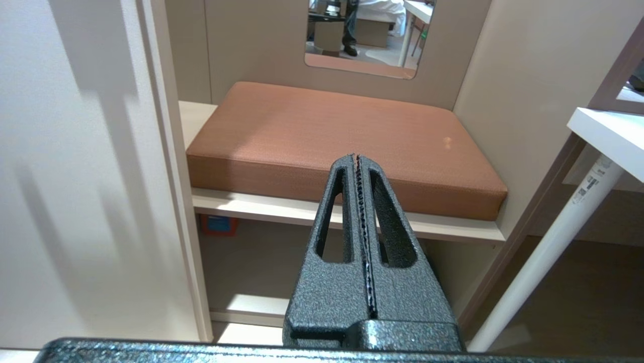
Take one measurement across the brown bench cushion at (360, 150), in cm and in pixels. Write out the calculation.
Real span: about 64.3 cm
Edges: (199, 132), (490, 165)
Apparent span = sqrt((490 - 199)^2 + (165 - 132)^2) = 293 px
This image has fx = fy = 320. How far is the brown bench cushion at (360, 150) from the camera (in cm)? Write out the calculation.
Depth = focal length * real span / apparent span = 320 * 64.3 / 293 = 70.2 cm
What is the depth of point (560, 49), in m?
0.554
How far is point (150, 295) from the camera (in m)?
0.645
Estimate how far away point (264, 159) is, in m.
0.635
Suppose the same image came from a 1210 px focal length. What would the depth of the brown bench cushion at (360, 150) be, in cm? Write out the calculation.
Depth = focal length * real span / apparent span = 1210 * 64.3 / 293 = 265.5 cm
